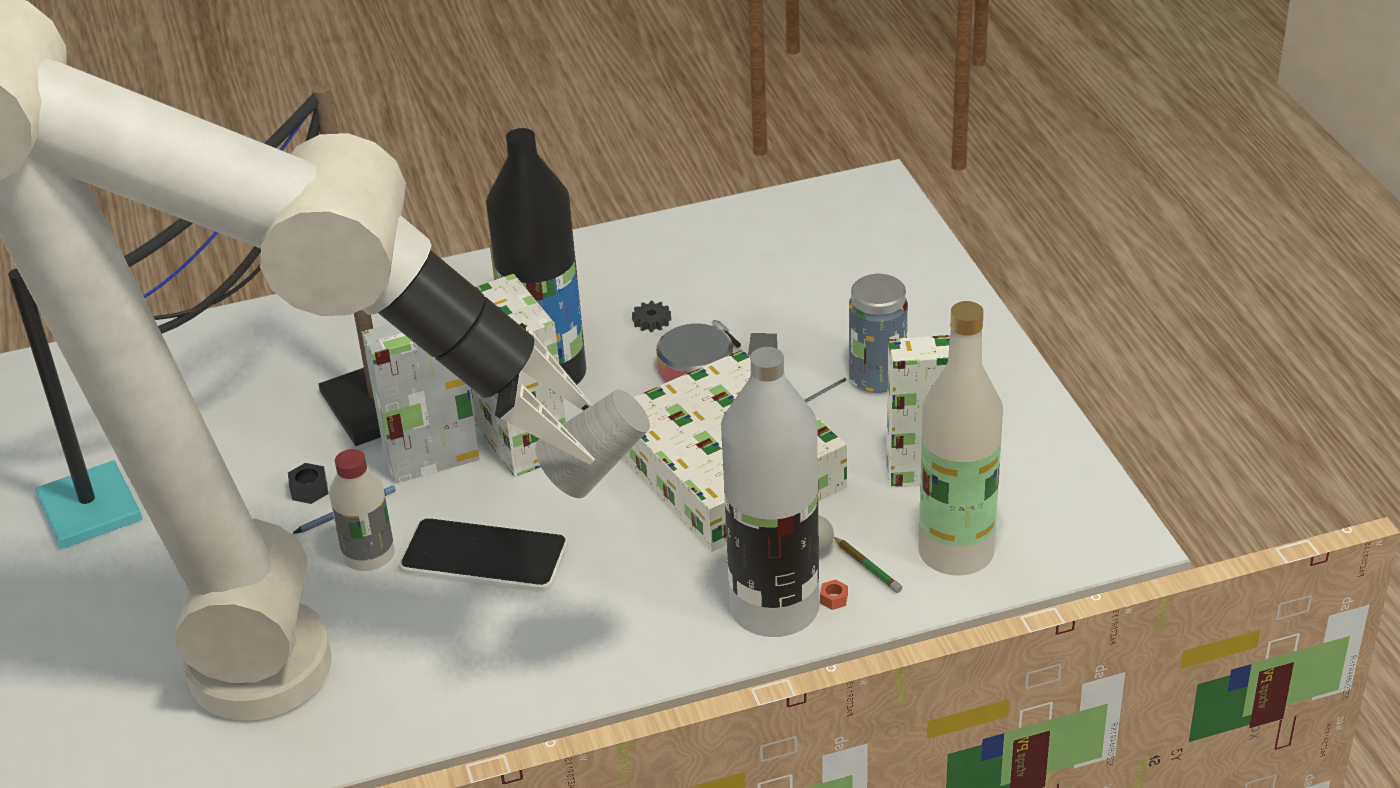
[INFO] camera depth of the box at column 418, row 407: 219 cm
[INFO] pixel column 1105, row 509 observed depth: 217 cm
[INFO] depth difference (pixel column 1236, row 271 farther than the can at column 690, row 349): 136 cm
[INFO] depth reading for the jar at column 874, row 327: 226 cm
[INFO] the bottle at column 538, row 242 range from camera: 222 cm
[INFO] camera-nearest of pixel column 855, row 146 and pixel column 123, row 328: Pixel column 123, row 328
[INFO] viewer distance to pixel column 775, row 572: 199 cm
